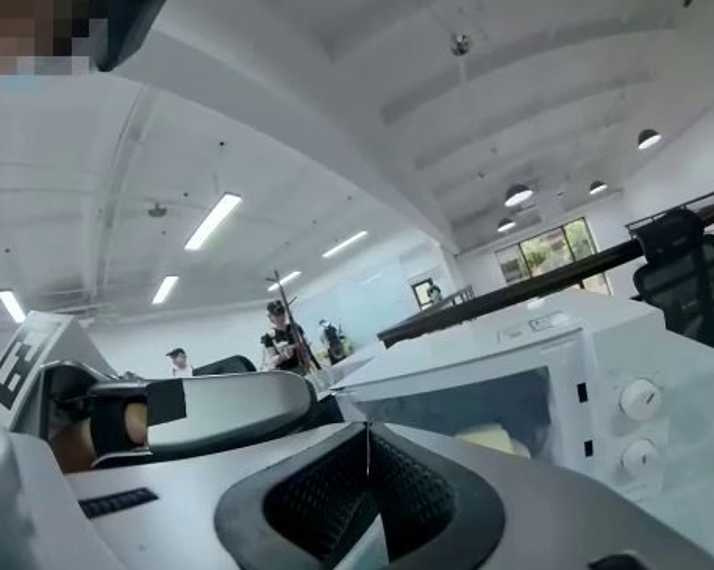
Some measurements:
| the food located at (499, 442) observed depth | 27.7 centimetres. |
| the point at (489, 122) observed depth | 308.0 centimetres. |
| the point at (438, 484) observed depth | 5.4 centimetres. |
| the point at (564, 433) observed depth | 17.1 centimetres. |
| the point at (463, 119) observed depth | 301.6 centimetres. |
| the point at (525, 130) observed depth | 320.3 centimetres. |
